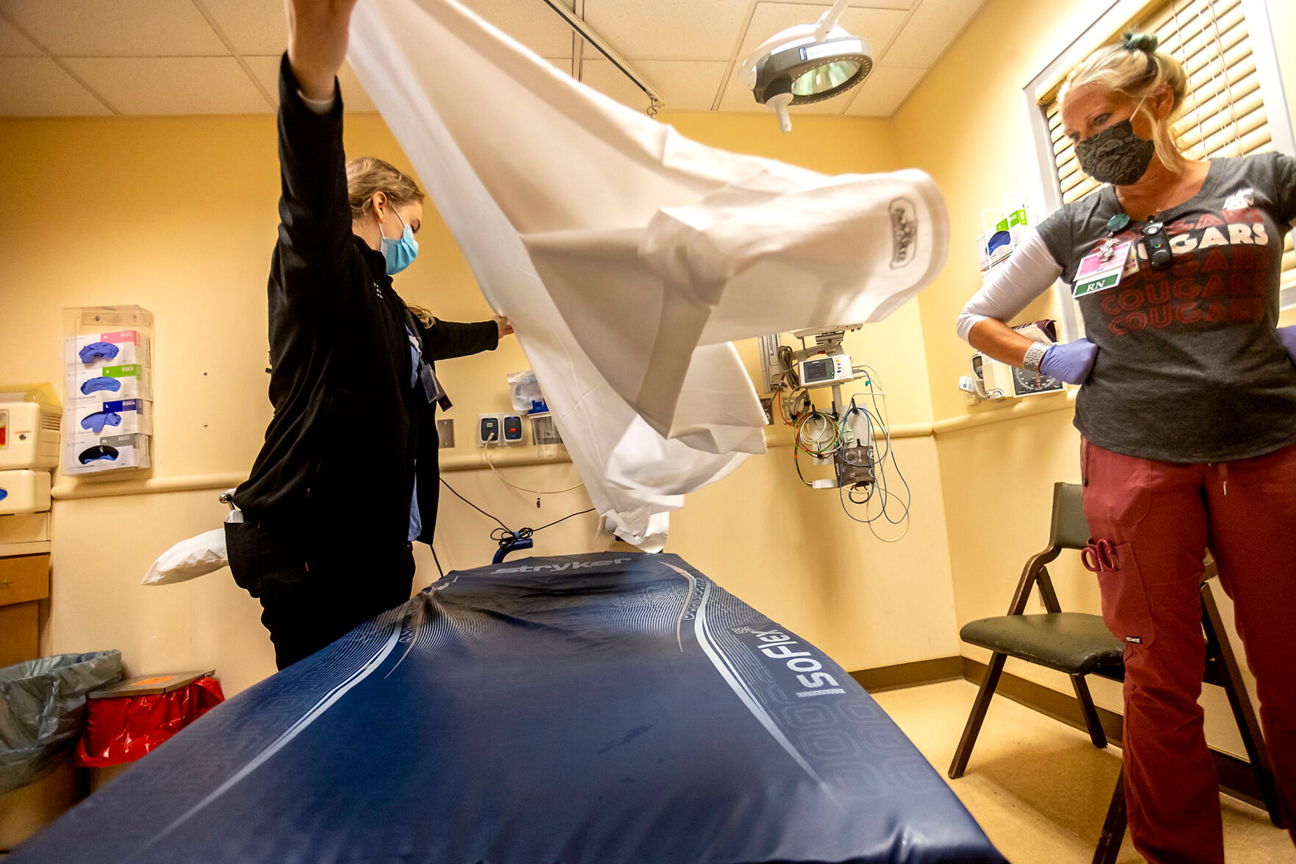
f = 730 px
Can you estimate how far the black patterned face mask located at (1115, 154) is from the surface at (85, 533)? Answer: 9.8 feet
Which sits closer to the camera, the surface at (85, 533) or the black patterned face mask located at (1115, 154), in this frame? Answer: the black patterned face mask located at (1115, 154)
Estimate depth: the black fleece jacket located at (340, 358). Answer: 4.2 feet
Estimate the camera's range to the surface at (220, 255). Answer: 8.3 feet
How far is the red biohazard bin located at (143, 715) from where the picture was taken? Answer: 6.9 feet
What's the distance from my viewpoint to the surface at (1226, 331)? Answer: 4.2 feet
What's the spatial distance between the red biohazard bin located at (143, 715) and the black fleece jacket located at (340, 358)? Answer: 5.2 feet
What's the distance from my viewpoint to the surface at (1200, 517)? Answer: 4.2 feet
